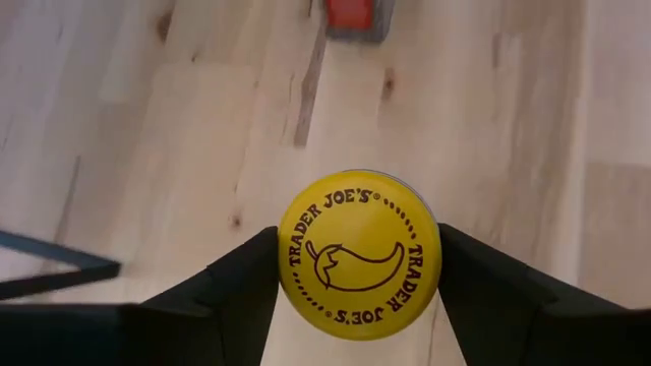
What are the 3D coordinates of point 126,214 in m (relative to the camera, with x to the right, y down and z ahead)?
(-0.150, 0.021, 0.244)

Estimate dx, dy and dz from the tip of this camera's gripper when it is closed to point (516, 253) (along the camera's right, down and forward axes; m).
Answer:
(0.106, 0.023, 0.093)

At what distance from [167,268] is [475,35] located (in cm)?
27.3

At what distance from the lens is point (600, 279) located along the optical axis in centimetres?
19.3

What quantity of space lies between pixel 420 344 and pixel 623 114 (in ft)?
0.636

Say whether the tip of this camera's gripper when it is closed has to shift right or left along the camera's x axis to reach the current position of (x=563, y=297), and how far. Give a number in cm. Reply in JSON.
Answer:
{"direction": "right", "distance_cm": 3.2}

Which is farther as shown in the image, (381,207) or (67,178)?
(67,178)

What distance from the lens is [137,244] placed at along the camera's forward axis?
23.9 cm

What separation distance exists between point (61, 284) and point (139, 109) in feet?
0.446

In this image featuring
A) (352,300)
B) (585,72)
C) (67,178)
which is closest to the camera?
(352,300)

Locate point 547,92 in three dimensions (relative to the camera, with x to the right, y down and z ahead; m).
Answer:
(0.145, -0.063, 0.216)

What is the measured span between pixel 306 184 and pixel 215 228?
0.072m

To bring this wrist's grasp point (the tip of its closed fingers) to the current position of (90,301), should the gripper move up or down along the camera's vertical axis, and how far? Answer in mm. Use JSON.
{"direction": "down", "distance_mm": 64}

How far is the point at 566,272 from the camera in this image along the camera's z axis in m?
0.197

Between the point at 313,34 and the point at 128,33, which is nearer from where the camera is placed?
the point at 313,34

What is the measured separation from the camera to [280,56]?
0.248 m

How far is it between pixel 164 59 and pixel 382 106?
7.04 inches

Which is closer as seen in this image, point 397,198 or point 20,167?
point 397,198

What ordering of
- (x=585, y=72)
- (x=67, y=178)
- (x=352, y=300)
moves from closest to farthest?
(x=352, y=300)
(x=585, y=72)
(x=67, y=178)

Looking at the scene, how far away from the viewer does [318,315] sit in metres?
0.093

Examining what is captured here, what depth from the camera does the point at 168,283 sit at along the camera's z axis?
0.230 m

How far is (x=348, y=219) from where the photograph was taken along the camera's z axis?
0.303ft

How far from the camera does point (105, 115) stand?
261 millimetres

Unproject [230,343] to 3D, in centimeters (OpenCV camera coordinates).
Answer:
(-2.0, 3.2, 6.6)

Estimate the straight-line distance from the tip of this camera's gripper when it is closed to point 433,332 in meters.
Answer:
0.128

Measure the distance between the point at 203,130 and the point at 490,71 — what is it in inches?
8.23

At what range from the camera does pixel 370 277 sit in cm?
8.9
